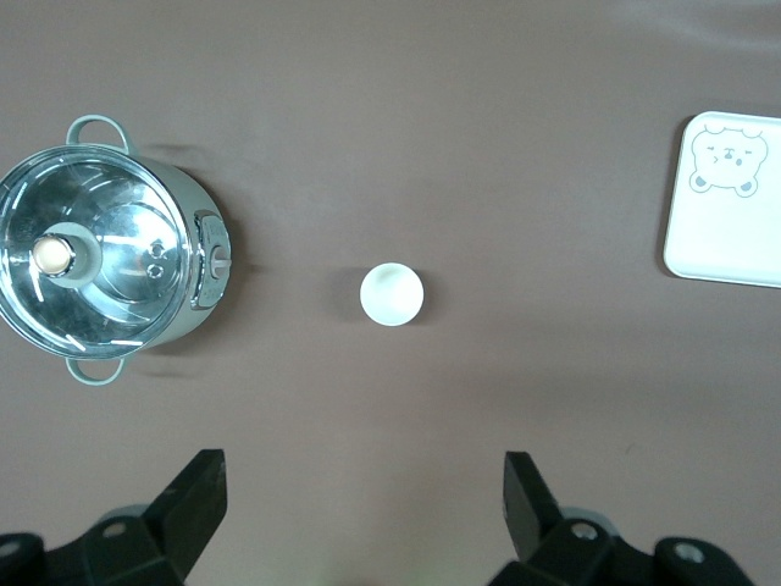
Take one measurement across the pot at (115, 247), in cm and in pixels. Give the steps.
Actual size ≈ 26.4 cm
Edge pixels: (8, 321), (193, 179)
Apparent size = √((193 − 8)² + (321 − 179)²) = 233 px
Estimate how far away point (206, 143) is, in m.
0.645
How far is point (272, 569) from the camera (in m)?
0.708
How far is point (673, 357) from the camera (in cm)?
66.7
